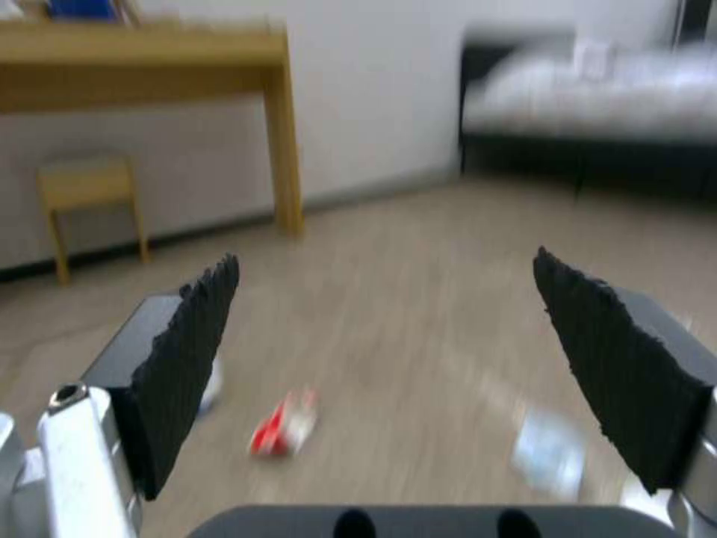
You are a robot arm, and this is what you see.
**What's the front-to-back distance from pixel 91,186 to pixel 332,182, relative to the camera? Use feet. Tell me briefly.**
2.8 ft behind.

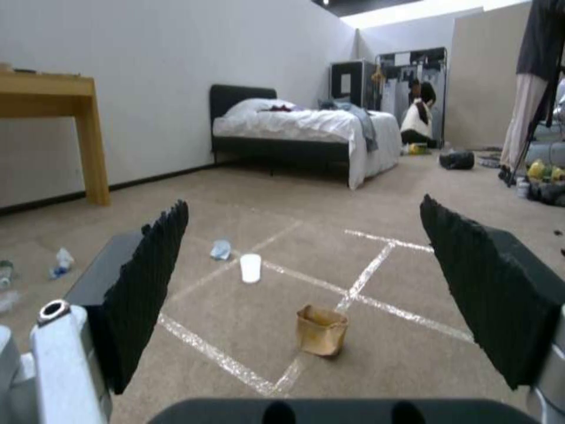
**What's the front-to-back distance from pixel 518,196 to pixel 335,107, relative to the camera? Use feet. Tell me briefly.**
2.9 ft behind.

